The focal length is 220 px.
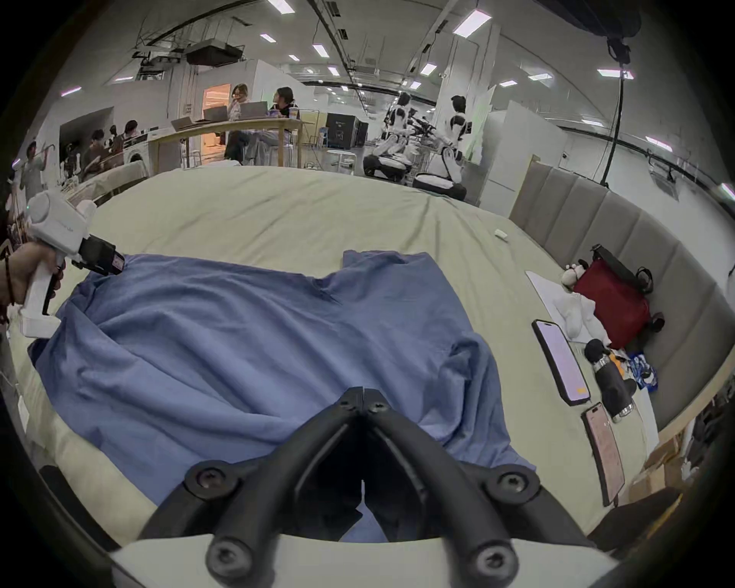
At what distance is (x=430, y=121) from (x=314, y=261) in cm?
277.7

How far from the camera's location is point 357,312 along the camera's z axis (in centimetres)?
24.2

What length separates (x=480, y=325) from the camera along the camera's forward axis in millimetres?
275

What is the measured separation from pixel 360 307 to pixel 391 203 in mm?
467

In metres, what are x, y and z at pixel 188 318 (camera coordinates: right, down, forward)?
(-0.195, 0.026, 0.185)

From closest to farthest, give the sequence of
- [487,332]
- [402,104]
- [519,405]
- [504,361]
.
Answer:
[519,405] < [504,361] < [487,332] < [402,104]

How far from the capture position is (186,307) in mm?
191

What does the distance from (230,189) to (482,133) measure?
12.281ft

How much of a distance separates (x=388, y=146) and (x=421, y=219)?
330.7cm

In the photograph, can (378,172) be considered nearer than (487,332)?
No

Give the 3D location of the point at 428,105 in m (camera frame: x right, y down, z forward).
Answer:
(1.452, -4.531, 3.807)

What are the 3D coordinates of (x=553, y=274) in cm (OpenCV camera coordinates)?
(55.9, -5.9, 49.7)

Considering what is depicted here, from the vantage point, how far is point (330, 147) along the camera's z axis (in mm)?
6560

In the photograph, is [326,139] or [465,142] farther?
[326,139]

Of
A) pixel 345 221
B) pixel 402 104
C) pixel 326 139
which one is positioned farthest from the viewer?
pixel 326 139

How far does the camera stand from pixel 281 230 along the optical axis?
14.47 inches

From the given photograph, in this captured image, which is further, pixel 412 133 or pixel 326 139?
pixel 326 139

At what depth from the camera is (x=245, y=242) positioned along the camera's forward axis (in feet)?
1.049

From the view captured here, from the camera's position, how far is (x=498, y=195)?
2.437 meters

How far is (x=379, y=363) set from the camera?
0.195 metres

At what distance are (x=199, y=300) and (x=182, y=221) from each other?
304 millimetres

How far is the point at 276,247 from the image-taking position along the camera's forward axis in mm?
321

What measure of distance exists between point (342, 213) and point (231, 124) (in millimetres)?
1713
